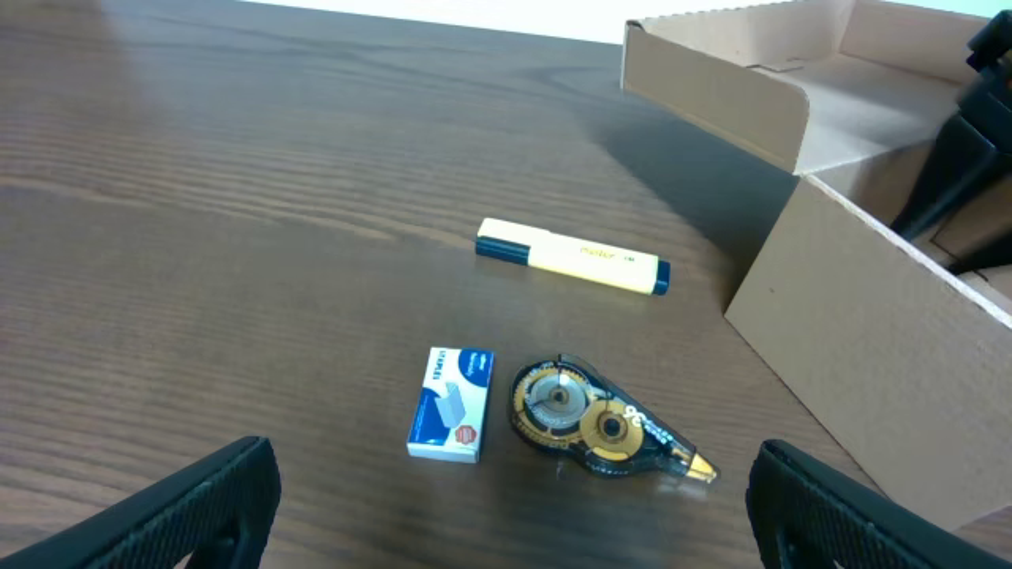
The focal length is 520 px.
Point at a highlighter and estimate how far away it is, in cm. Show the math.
Location: (517, 244)
Edges: (477, 233), (670, 279)
Size in the image = √((670 - 477)² + (279 - 233)²) = 198 px
Physical size ≈ 11.6 cm
Distance from the camera = focal length · physical size / size in the image = 520 · 11.6 / 198 = 30.5 cm
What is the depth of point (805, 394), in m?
0.258
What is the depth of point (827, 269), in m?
0.223
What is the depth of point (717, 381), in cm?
26.5
